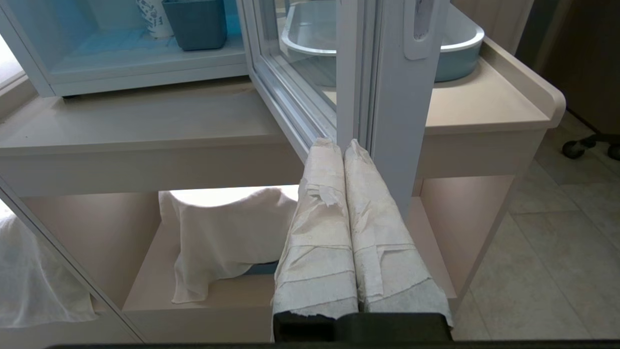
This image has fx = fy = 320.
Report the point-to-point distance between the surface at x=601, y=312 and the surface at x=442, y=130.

roughly 127.2 cm

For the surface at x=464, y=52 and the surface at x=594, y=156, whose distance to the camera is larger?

the surface at x=594, y=156

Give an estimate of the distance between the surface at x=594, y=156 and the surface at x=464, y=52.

roughly 173.8 cm

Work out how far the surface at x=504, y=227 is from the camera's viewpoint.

roughly 140.5 cm

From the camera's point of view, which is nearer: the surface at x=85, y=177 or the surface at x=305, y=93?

the surface at x=305, y=93

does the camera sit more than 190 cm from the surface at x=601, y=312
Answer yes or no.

no

